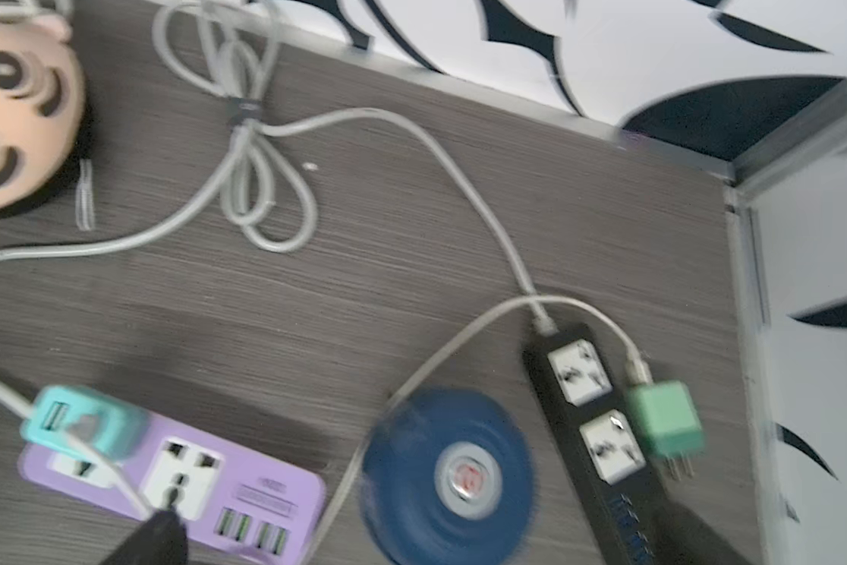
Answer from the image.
If I flick the green adapter sideways toward whichever left-or-right border of the image is farthest, does it go left or right? Answer in JSON. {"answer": "left"}
To push the black power strip at (x=591, y=446) away from the purple power strip at (x=240, y=487), should I put my hand on the left or right side of the black power strip at (x=591, y=446), as seen from the camera? Answer in JSON. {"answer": "left"}
To bring the purple power strip at (x=240, y=487) horizontally closer to the green adapter, is moving it leftward in the image the wrong way? Answer in JSON. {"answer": "yes"}
